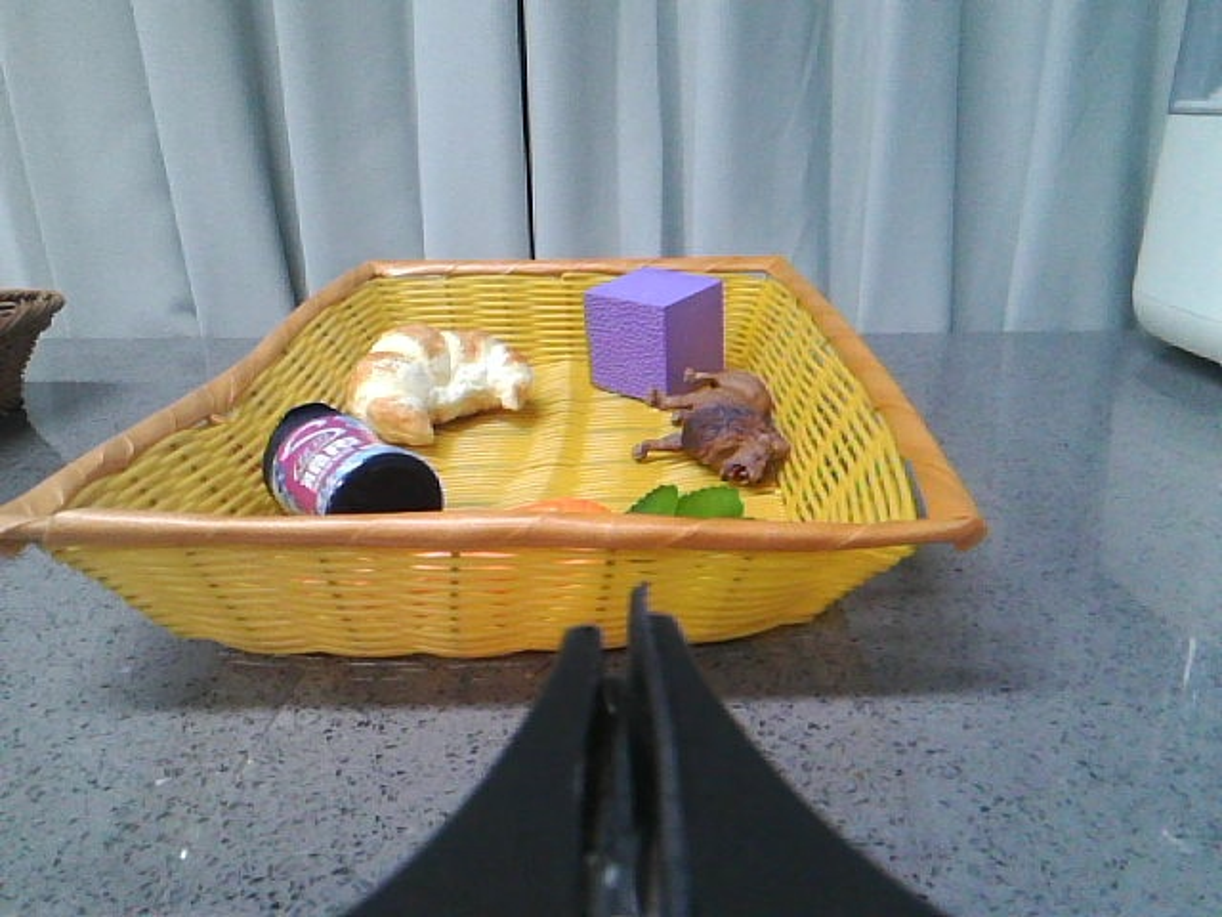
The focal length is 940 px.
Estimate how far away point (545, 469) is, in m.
0.47
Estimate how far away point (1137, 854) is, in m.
0.23
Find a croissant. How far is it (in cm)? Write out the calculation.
Position in the image: (436, 377)
Opposite edges: (413, 325), (449, 420)
Span in pixels = sqrt((449 - 413)^2 + (420 - 325)^2) = 102 px
Physical span: about 5.6 cm
Depth = focal length * physical span / span in pixels = 940 * 5.6 / 102 = 51.6 cm
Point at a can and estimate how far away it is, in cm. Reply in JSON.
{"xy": [346, 469], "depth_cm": 34.6}
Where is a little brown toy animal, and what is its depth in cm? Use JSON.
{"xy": [726, 428], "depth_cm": 43.9}
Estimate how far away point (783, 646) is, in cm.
32.2
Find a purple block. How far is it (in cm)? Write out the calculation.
Position in the image: (653, 329)
Opposite edges: (587, 334), (722, 334)
Span in pixels = 722 - 587 = 135 px
Physical span: about 8.0 cm
Depth = focal length * physical span / span in pixels = 940 * 8.0 / 135 = 55.7 cm
